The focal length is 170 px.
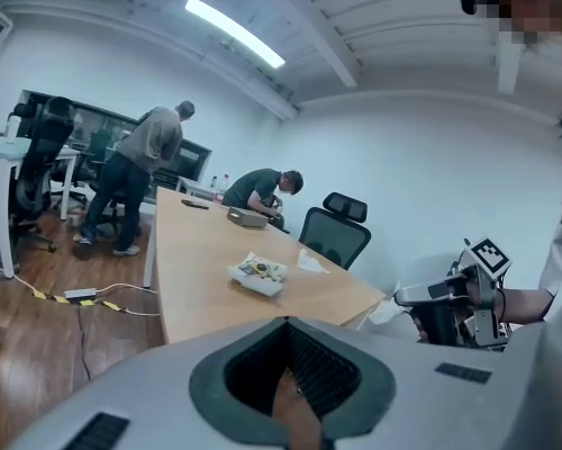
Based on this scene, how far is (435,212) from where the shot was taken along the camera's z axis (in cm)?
114.2

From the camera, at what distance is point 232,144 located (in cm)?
291.5

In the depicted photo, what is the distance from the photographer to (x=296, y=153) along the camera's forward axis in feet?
8.153

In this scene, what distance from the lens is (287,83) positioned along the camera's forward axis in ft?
8.672

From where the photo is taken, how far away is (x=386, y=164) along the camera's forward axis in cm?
152.4

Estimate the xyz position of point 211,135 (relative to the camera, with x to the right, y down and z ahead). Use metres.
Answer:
(-1.198, -1.571, 2.688)

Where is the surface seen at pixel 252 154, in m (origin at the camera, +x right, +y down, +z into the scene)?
(-0.542, -1.339, 3.099)

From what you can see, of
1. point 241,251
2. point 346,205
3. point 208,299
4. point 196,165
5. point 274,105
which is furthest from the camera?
point 196,165

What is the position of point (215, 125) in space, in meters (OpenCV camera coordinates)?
(-1.140, -1.749, 2.656)

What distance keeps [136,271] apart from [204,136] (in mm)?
2407

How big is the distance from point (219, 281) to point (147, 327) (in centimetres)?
93.2

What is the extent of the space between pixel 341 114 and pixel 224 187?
192.7cm

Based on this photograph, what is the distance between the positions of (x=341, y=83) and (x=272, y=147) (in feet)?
4.986

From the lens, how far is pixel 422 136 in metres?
1.278

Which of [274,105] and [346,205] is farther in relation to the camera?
[274,105]

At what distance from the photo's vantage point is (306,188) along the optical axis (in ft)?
7.302

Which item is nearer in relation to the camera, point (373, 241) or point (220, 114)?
point (373, 241)

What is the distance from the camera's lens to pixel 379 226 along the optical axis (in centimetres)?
148.4

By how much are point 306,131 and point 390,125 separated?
1.257 m

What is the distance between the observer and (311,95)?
2.387m

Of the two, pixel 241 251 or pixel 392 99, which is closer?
pixel 241 251

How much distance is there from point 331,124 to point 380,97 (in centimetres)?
73.0

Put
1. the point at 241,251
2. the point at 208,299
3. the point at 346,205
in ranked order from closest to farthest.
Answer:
the point at 208,299, the point at 241,251, the point at 346,205
